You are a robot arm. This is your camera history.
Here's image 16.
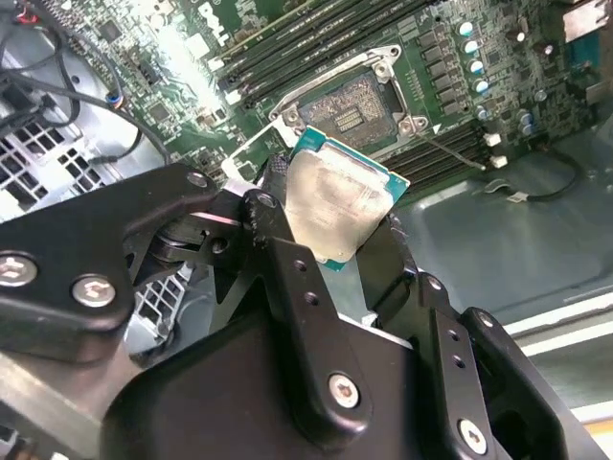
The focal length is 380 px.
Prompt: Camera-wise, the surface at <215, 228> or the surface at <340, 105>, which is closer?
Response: The surface at <215, 228>.

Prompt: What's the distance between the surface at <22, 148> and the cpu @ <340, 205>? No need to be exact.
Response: 25cm.

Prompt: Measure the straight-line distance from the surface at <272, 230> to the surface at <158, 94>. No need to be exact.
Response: 22cm.

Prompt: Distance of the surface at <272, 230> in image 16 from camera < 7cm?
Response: No.

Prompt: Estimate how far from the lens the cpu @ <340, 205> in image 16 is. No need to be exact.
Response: 15cm.

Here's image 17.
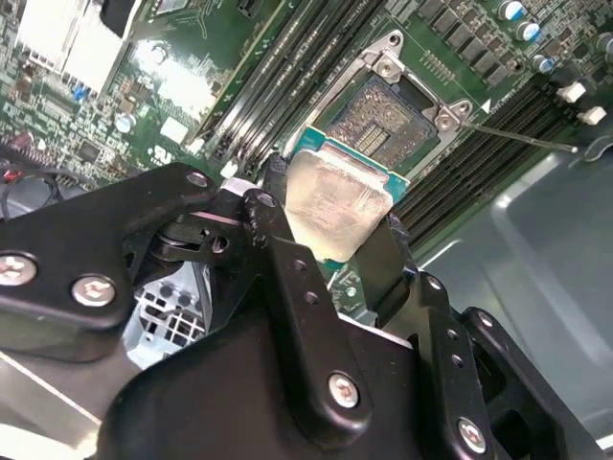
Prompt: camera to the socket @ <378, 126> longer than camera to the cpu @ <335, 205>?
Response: Yes.

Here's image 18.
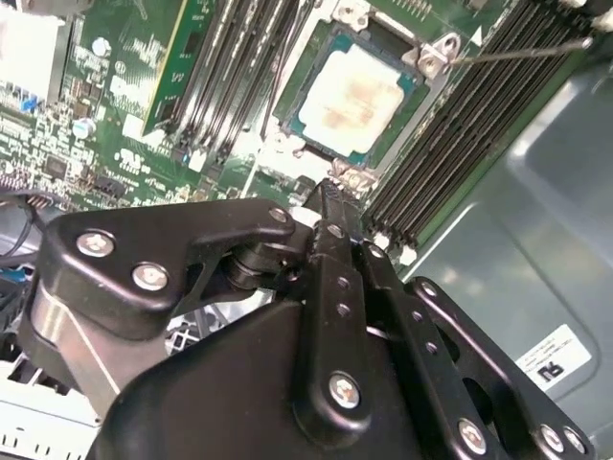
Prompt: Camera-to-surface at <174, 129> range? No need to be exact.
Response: 20cm.

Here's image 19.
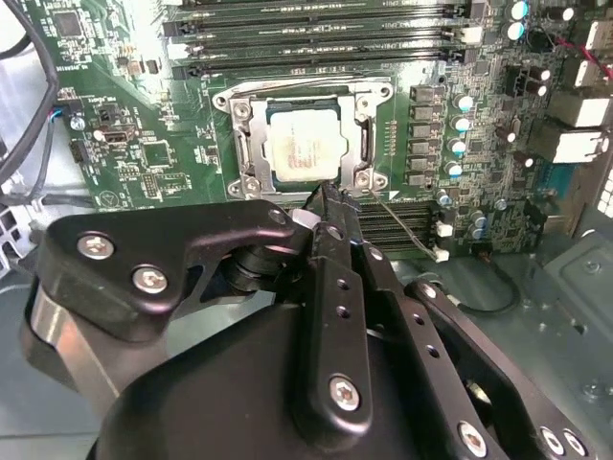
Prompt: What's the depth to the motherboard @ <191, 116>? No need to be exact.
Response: 22cm.

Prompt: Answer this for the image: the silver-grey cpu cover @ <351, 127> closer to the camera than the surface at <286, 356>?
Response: No.

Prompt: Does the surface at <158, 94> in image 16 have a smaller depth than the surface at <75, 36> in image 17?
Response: No.

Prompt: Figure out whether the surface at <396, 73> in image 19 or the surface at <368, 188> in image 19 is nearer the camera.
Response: The surface at <396, 73> in image 19.

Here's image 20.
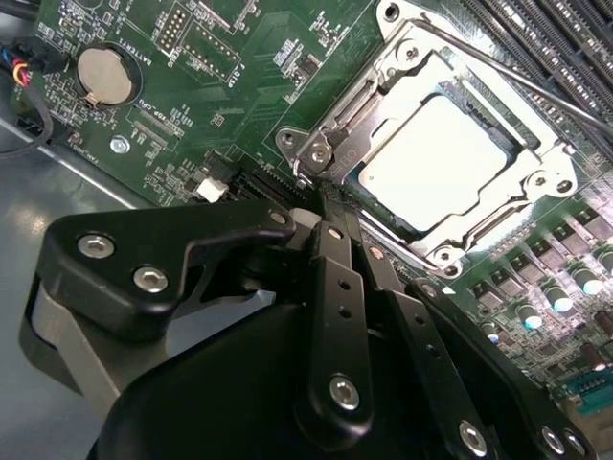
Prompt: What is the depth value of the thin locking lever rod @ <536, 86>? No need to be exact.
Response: 13cm.

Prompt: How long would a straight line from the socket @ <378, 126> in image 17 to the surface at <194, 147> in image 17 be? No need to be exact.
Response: 10cm.

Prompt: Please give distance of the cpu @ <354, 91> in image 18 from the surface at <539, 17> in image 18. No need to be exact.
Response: 9cm.

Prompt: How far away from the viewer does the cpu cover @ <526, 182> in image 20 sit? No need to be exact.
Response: 14cm.

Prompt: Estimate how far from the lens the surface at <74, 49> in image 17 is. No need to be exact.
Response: 19cm.

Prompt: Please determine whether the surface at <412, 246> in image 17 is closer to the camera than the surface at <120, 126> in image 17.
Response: No.

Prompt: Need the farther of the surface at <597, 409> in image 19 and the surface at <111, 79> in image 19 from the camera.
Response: The surface at <111, 79> in image 19.

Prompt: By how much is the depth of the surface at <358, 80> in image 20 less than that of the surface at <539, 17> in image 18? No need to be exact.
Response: 4cm.

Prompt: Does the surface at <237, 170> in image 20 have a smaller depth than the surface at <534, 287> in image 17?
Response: Yes.

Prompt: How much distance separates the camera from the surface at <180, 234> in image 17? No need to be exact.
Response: 10cm.

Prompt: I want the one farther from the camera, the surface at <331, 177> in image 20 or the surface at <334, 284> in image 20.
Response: The surface at <331, 177> in image 20.

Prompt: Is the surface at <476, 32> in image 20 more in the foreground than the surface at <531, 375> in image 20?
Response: Yes.

